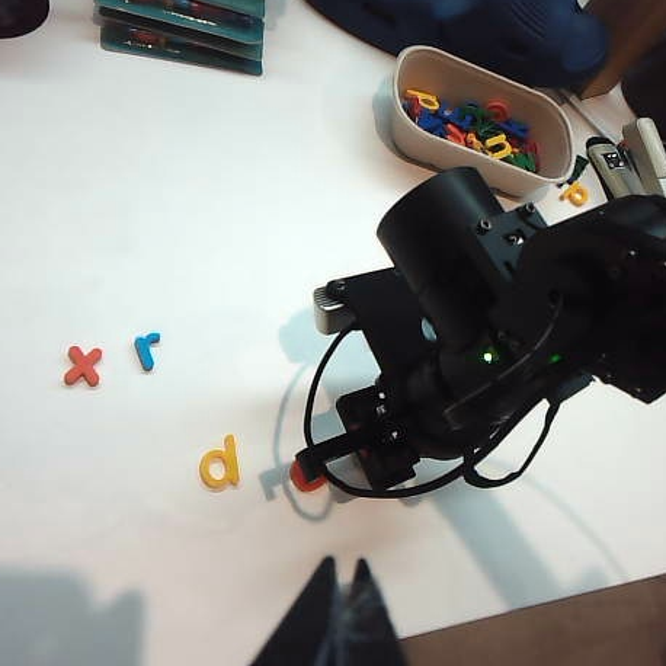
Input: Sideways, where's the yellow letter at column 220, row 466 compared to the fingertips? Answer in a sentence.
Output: Centering the tool tip on the yellow letter at column 220, row 466 calls for a sideways translation of 11.4 cm left.
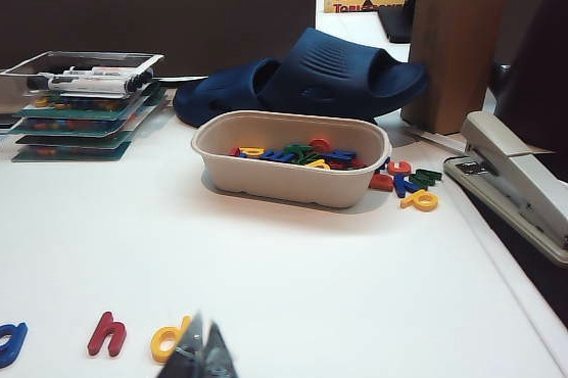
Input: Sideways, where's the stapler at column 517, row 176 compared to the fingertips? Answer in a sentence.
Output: Centering the tool tip on the stapler at column 517, row 176 calls for a sideways translation of 22.8 cm right.
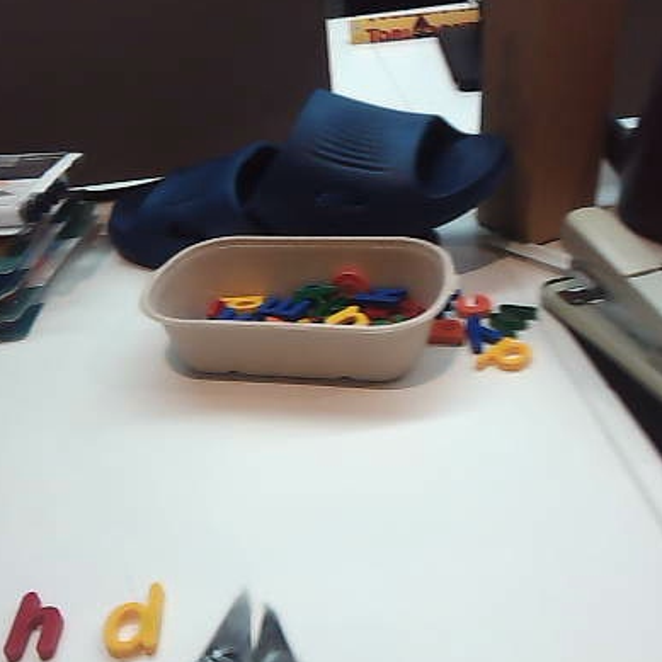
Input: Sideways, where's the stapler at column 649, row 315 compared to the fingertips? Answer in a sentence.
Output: Centering the tool tip on the stapler at column 649, row 315 calls for a sideways translation of 17.8 cm right.
